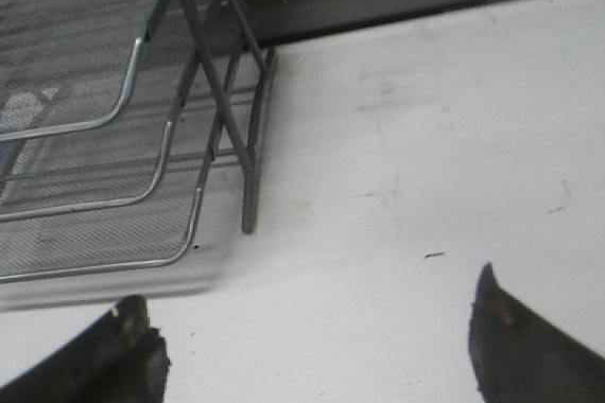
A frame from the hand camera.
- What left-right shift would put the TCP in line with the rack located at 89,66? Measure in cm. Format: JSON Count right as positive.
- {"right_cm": -16.0}
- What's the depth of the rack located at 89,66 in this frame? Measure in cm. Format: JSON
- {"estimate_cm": 38.3}
